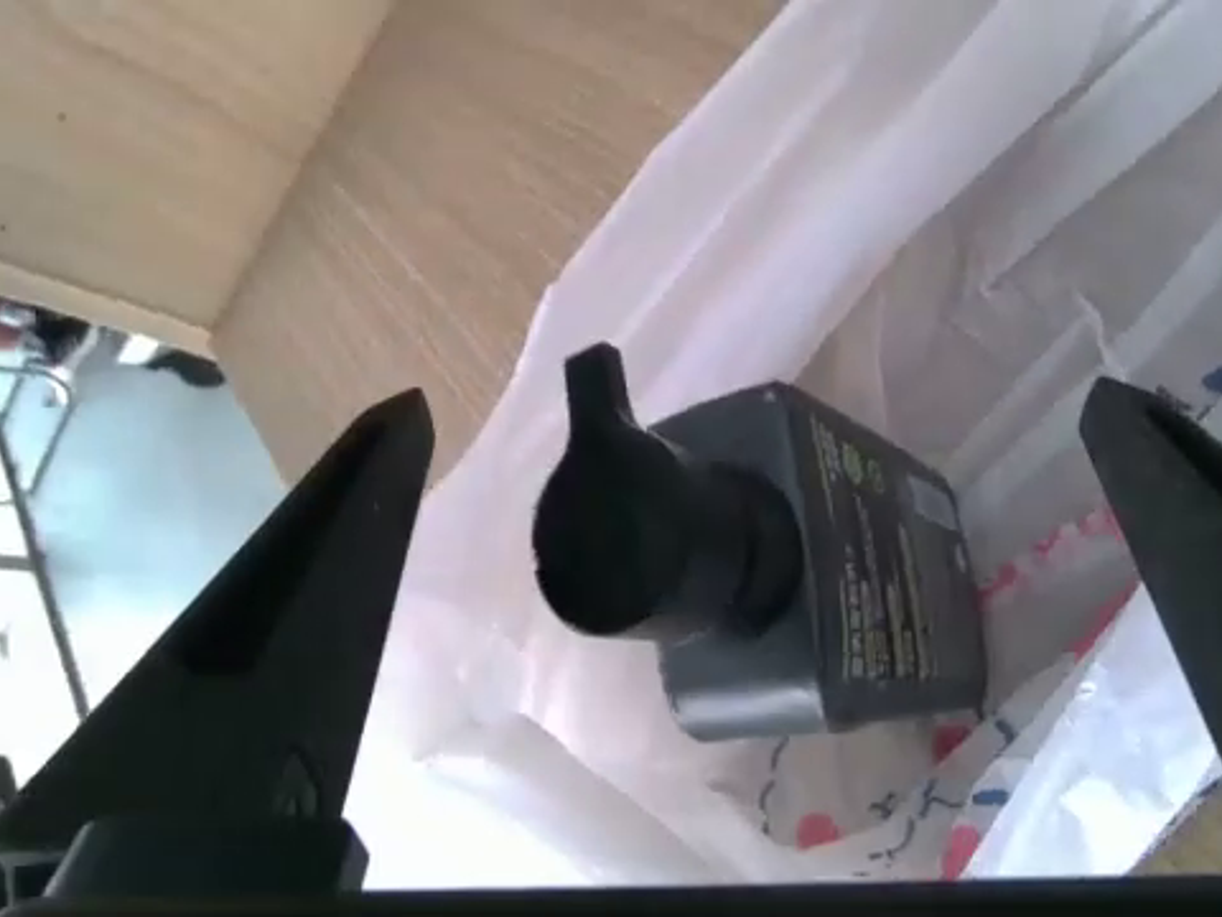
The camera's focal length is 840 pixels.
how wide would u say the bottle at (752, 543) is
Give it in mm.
63 mm.
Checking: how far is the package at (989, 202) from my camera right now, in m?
0.235 m.
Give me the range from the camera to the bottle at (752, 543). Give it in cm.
13.5 cm.
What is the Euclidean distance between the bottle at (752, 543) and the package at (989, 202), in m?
0.151 m.
